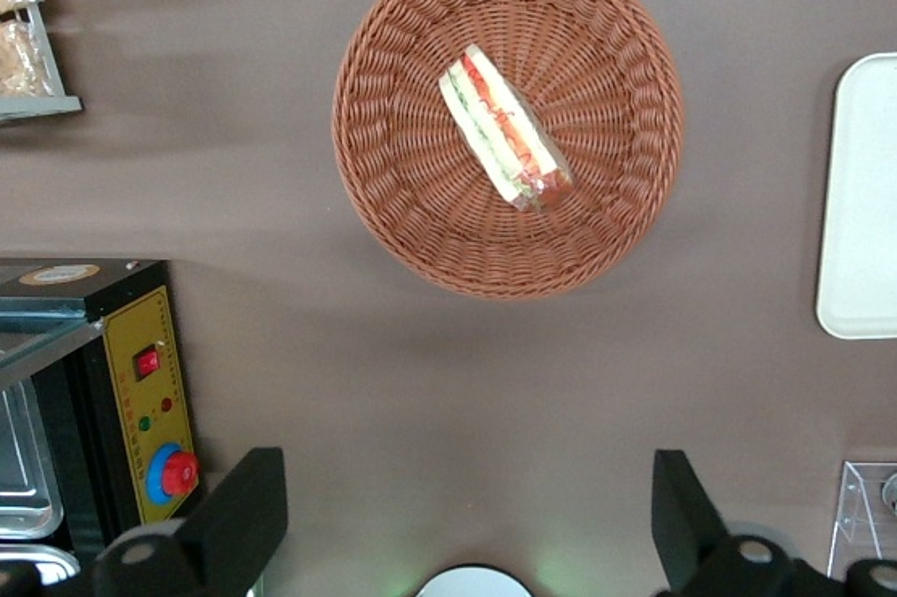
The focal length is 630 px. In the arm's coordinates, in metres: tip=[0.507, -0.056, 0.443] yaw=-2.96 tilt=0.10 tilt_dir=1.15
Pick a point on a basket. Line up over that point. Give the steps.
Basket: pixel (404, 192)
Going straight down, the gripper lands at: (531, 197)
Error right in the picture ≈ -0.118 m
Error up in the picture ≈ 0.007 m
Picture right, in the arm's axes = (cos(yaw), sin(yaw)) = (cos(-2.96), sin(-2.96)) = (-0.984, -0.181)
Picture up, in the arm's axes = (-sin(yaw), cos(yaw)) = (0.181, -0.984)
Move = error right × picture right + error up × picture up = -0.118 × (-0.984, -0.181) + 0.007 × (0.181, -0.984) = (0.117, 0.014) m
Goal = tip + move = (0.507, -0.056) + (0.117, 0.014) = (0.624, -0.042) m
Distance to move = √(0.117² + 0.014²) = 0.118 m
Lined up before moving (within 0.02 m)? 0.118 ≥ 0.02, so no
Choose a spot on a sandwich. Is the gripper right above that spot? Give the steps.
Sandwich: pixel (504, 129)
Going straight down, the gripper lands at: (531, 197)
Error right in the picture ≈ -0.017 m
Error up in the picture ≈ 0.068 m
Picture right, in the arm's axes = (cos(yaw), sin(yaw)) = (cos(-2.96), sin(-2.96)) = (-0.984, -0.181)
Picture up, in the arm's axes = (-sin(yaw), cos(yaw)) = (0.181, -0.984)
Move = error right × picture right + error up × picture up = -0.017 × (-0.984, -0.181) + 0.068 × (0.181, -0.984) = (0.029, -0.064) m
Goal = tip + move = (0.507, -0.056) + (0.029, -0.064) = (0.536, -0.120) m
Distance to move = √(0.029² + (-0.064)²) = 0.070 m
Lined up (within 0.02 m)? 0.070 ≥ 0.02, so no
